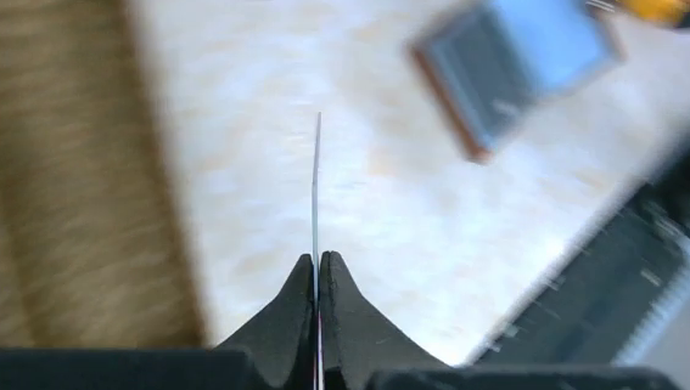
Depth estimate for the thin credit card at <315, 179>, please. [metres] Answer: 0.356 m
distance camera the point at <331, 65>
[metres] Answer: 0.359 m
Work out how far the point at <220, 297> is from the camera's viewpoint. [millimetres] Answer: 326 mm
